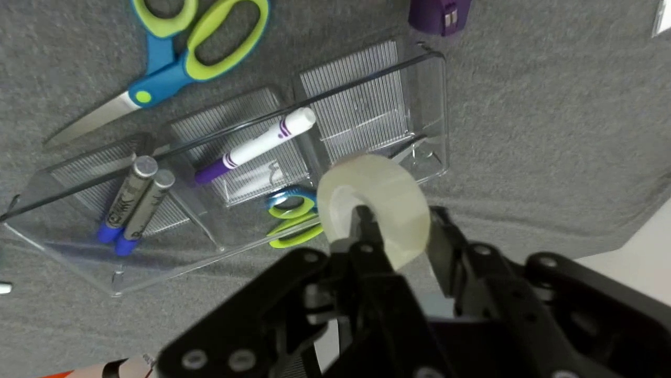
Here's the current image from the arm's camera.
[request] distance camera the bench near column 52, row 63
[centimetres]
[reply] roughly 25.9 centimetres
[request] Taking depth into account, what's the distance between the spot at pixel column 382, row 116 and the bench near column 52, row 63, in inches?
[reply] roughly 10.2 inches
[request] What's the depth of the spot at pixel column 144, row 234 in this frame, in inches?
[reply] roughly 15.6 inches
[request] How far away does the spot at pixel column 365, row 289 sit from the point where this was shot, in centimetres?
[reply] roughly 9.8 centimetres
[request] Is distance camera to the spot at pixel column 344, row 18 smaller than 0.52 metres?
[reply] yes
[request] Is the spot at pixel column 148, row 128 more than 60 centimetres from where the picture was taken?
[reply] no
